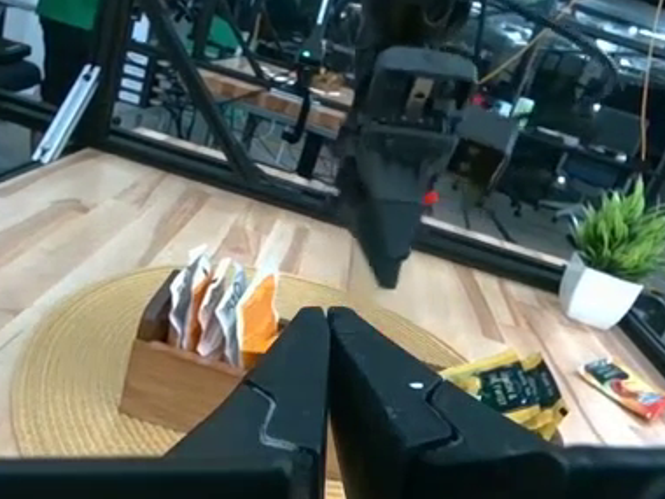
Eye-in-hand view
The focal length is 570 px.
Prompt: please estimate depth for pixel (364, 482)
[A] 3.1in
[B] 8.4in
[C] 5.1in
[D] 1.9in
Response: A

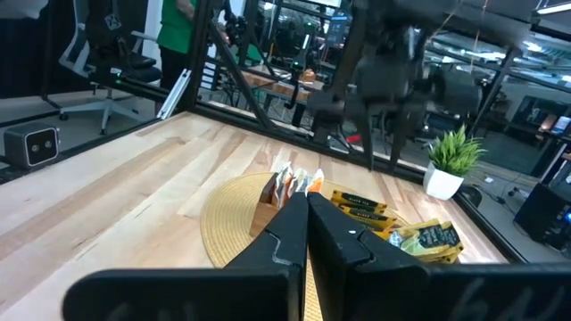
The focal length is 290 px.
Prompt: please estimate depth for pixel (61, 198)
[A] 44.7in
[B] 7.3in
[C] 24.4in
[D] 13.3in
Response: D

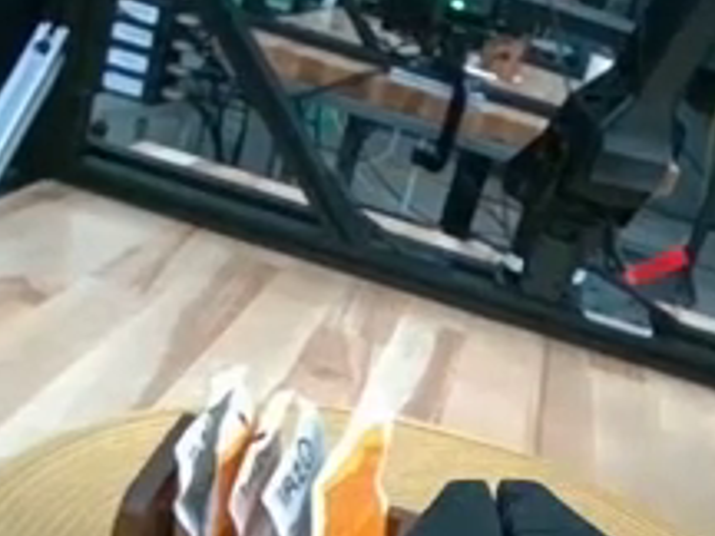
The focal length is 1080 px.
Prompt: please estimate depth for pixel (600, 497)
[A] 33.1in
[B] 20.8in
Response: B

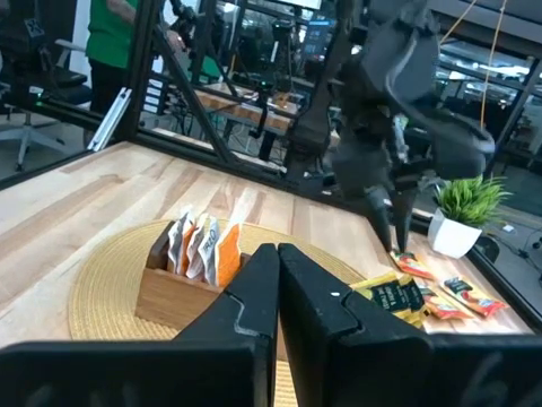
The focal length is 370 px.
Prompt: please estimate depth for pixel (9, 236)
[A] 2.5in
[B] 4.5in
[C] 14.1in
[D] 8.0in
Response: C

